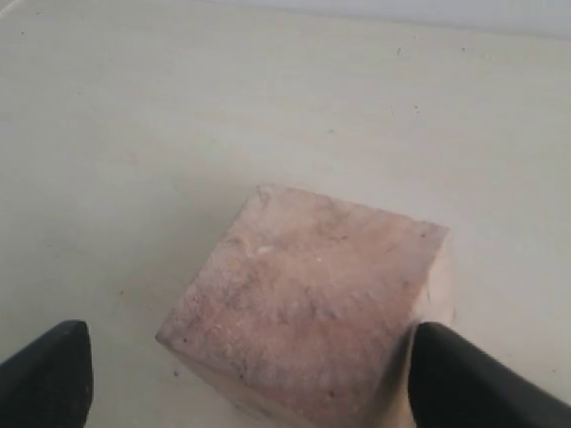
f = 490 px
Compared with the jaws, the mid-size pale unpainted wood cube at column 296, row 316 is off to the right.
